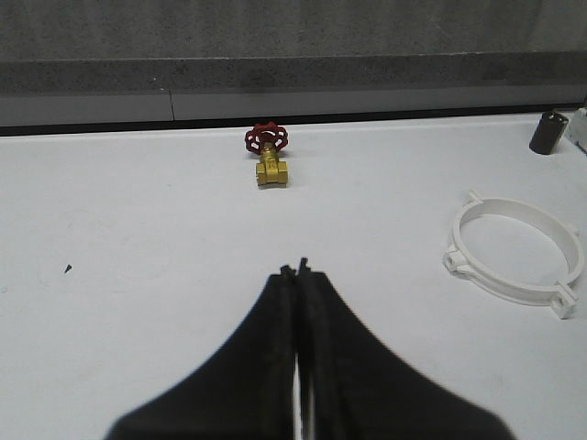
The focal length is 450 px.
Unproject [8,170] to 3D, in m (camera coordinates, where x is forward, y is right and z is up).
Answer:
(0.517, -0.326, 0.034)

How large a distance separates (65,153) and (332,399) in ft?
1.836

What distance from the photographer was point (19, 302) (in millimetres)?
382

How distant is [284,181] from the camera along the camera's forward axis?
50.8 centimetres

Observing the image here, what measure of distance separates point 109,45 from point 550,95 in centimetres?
61.4

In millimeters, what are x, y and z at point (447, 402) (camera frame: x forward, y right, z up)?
(64, 21, -29)

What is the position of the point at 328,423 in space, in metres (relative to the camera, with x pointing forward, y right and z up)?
(0.065, 0.005, -0.032)

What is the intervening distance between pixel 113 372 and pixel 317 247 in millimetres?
207

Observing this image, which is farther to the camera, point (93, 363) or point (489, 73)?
point (489, 73)

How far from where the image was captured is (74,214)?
46.7cm

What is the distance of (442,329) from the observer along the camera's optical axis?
37.7 centimetres

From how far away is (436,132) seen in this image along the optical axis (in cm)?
61.5

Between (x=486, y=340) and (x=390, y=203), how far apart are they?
0.177 meters

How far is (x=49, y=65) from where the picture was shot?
514mm

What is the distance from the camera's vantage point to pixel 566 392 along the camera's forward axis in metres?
0.338

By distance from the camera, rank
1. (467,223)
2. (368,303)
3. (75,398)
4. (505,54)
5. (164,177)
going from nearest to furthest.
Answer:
(75,398), (368,303), (467,223), (164,177), (505,54)

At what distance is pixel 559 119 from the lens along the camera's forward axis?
55.4cm

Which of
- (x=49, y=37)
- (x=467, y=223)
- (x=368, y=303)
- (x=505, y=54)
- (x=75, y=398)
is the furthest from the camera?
(x=505, y=54)

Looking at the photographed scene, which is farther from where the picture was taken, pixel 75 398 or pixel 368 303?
pixel 368 303

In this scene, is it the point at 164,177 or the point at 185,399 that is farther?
the point at 164,177

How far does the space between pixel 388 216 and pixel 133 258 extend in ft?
0.857

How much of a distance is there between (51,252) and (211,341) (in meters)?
0.185

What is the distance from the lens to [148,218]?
0.465 metres
